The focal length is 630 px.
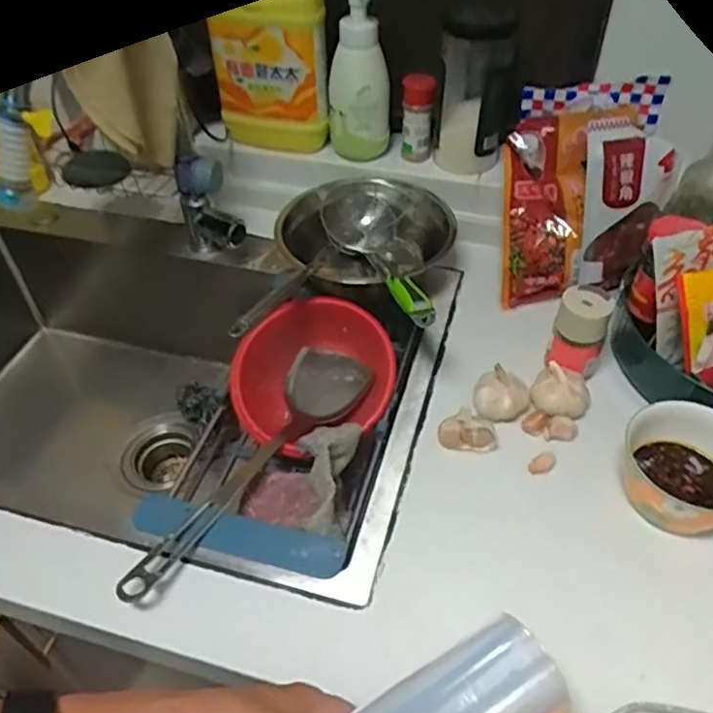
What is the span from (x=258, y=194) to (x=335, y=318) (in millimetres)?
231

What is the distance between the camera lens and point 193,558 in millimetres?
542

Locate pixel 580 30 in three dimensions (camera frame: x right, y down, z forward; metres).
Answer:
(0.233, -0.338, 0.649)

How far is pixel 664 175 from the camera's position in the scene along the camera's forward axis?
0.662 m

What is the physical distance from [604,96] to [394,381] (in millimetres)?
372

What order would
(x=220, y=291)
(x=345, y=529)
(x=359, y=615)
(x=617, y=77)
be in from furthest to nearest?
(x=220, y=291) > (x=617, y=77) > (x=345, y=529) > (x=359, y=615)

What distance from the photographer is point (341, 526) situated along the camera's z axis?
577mm

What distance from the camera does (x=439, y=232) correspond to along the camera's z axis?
0.765 meters

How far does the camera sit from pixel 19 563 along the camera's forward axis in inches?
20.81

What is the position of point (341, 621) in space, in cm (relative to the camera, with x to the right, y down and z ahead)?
(-1.2, 20.9, 50.1)

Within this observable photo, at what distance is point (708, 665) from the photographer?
1.518ft

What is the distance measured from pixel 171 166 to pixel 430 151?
0.327m

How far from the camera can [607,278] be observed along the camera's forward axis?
0.723 metres

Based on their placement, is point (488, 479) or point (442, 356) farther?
point (442, 356)

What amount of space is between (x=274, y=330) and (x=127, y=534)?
266 mm

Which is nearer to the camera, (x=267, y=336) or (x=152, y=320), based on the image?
(x=267, y=336)

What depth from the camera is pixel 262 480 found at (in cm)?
64.8

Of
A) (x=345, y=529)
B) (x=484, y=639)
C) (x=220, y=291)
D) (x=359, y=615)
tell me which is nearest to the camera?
(x=484, y=639)

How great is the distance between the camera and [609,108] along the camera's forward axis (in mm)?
664

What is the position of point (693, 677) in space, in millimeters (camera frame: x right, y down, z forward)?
(245, 234, 458)

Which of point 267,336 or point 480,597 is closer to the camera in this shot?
point 480,597

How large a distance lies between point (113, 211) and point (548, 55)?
1.932ft

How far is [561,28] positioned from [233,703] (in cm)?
69.4
